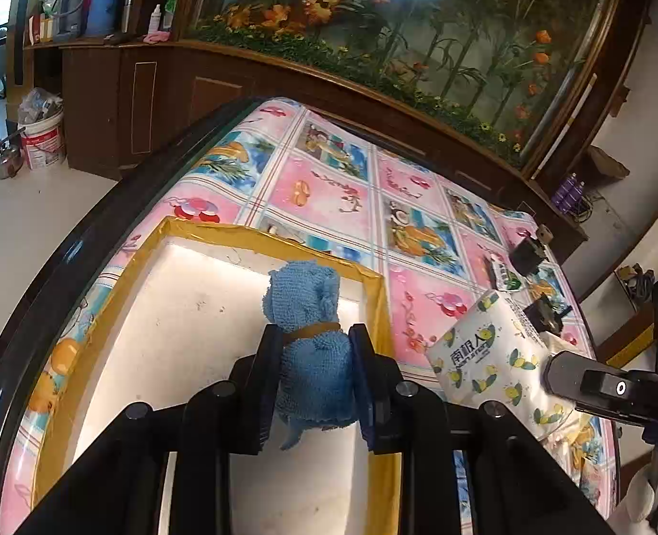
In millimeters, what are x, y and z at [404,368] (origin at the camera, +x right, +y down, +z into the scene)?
(68, 91, 250)

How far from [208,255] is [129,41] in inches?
52.28

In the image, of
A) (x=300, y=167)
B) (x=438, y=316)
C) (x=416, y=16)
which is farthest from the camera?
(x=416, y=16)

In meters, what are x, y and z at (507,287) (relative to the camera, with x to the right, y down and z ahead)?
(0.270, 0.032, 0.389)

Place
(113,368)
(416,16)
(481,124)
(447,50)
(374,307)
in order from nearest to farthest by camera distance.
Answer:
1. (113,368)
2. (374,307)
3. (416,16)
4. (447,50)
5. (481,124)

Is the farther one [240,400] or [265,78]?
[265,78]

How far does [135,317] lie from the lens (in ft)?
0.586

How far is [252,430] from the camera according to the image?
6.4 centimetres

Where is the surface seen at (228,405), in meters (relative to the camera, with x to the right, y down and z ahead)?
(-0.026, 0.037, 0.069)

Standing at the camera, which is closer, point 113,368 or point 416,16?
point 113,368

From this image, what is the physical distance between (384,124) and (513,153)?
0.718 metres

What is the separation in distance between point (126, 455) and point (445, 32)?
4.813 feet

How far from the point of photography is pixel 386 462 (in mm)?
150

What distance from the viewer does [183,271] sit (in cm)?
22.1

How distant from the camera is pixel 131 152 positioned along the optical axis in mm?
1168

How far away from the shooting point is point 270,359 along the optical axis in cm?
9.2

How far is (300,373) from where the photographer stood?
0.343 ft

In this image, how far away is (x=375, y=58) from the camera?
1028 mm

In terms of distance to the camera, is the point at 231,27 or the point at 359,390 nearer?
the point at 359,390

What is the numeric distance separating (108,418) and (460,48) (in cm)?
152.5

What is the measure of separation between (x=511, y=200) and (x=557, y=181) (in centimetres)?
34.1

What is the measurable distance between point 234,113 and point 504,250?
0.553 metres

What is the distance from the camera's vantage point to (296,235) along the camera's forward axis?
1.021 feet
